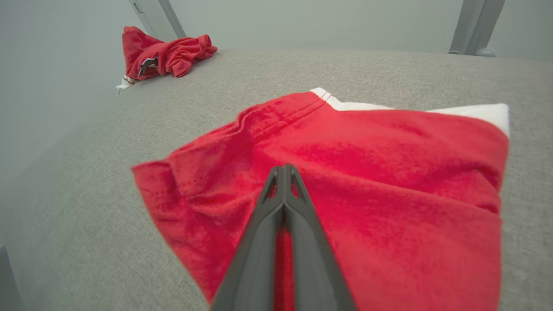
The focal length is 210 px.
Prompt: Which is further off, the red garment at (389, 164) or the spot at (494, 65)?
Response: spot at (494, 65)

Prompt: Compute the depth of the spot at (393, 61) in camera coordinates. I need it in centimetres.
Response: 26.4

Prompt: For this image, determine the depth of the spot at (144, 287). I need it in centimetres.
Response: 14.8

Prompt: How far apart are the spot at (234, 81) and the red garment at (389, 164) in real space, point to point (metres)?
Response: 0.257

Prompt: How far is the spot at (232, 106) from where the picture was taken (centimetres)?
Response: 26.4

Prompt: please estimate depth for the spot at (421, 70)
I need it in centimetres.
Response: 23.4

